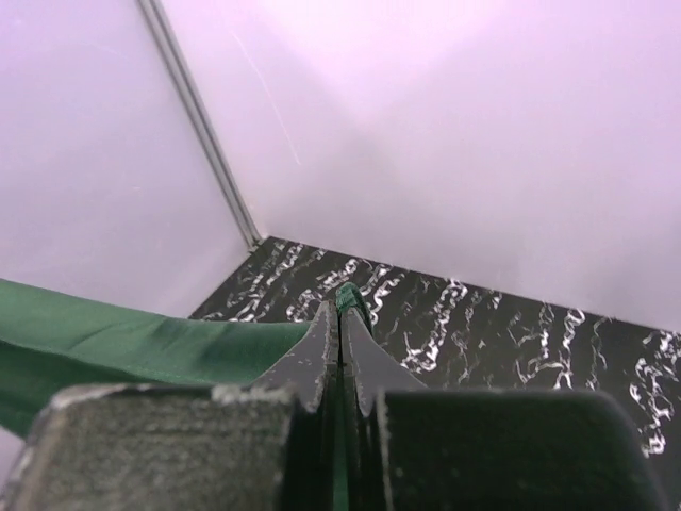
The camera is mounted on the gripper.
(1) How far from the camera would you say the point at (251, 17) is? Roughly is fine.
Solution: The camera is 26 in from the point at (251, 17).
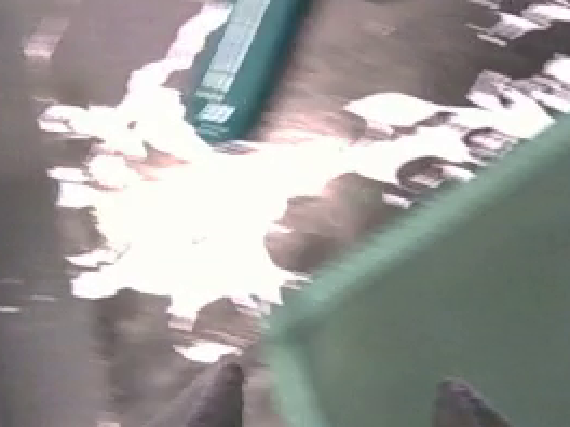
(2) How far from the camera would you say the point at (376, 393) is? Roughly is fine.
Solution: The camera is 8 in from the point at (376, 393).
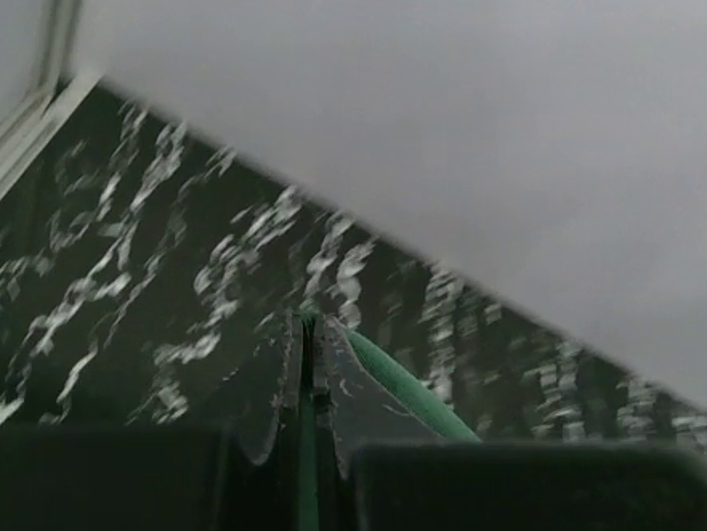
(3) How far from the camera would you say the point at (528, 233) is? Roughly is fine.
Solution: The camera is 31 in from the point at (528, 233).
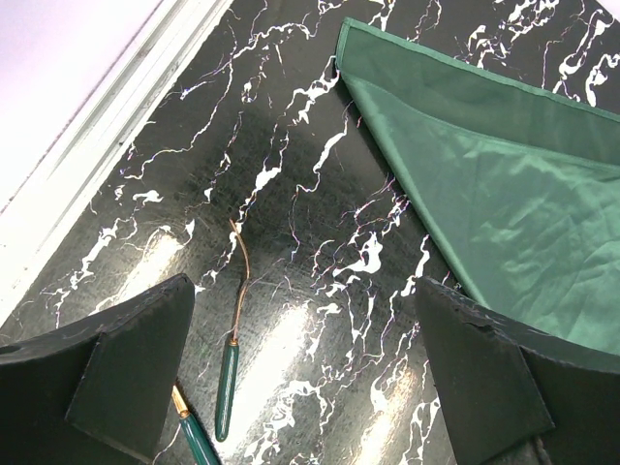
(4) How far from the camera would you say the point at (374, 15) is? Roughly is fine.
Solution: The camera is 15 in from the point at (374, 15).
